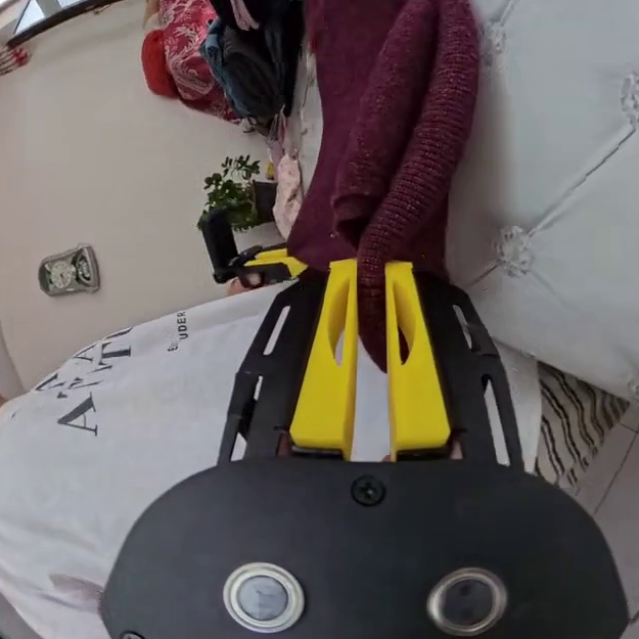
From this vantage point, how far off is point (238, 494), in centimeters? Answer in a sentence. The camera sees point (238, 494) at a depth of 5.2 centimeters.
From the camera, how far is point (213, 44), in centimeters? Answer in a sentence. From where the picture was taken, point (213, 44) is about 65.5 centimeters away.
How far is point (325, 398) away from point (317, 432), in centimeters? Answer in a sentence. Point (325, 398) and point (317, 432) sit about 0.9 centimeters from each other.
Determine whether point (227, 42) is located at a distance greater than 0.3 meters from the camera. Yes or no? Yes
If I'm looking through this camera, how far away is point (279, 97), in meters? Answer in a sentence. The range from the camera to point (279, 97) is 0.974 meters.
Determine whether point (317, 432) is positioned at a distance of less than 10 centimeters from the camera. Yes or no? Yes
